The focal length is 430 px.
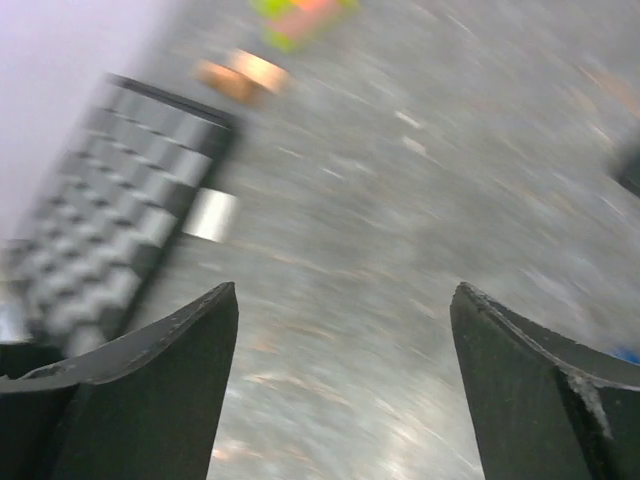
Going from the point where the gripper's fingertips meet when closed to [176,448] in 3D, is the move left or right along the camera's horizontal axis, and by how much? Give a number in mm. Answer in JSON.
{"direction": "left", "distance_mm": 41}

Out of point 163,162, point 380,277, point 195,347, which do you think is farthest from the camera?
point 163,162

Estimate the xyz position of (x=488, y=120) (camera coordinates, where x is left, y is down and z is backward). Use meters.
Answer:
(-0.120, -0.085, -0.300)

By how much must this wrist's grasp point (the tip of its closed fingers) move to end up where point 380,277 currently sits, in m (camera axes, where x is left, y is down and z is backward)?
(-0.035, 0.010, -0.160)

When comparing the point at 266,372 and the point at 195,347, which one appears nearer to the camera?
the point at 195,347

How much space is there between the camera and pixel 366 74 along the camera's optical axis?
38.5 cm

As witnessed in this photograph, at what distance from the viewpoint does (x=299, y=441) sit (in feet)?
1.00

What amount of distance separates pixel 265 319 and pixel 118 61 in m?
0.56

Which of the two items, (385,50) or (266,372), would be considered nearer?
(266,372)

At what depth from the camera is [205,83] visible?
539 millimetres

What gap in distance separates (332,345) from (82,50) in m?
0.63

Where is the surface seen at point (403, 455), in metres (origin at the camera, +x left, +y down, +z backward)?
(-0.051, 0.132, -0.260)

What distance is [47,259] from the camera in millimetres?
579

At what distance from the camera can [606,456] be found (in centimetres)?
5.9

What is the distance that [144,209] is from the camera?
0.48 metres

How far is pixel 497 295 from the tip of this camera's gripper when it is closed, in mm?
149

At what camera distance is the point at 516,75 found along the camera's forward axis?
29.8cm

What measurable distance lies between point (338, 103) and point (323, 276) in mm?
162

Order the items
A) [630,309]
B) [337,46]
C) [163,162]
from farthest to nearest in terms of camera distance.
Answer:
[163,162] > [337,46] > [630,309]

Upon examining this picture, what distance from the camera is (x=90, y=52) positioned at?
679 millimetres

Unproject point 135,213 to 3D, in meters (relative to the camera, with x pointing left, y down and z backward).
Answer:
(0.202, -0.029, -0.490)

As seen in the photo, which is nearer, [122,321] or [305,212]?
[305,212]

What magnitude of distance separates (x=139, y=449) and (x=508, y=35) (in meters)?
0.35

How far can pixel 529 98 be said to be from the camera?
0.29 meters

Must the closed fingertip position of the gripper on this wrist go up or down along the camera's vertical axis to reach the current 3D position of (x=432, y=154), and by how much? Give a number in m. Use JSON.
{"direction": "up", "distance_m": 0.081}

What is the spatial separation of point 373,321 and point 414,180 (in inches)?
4.27

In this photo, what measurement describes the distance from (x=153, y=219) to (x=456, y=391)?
352mm
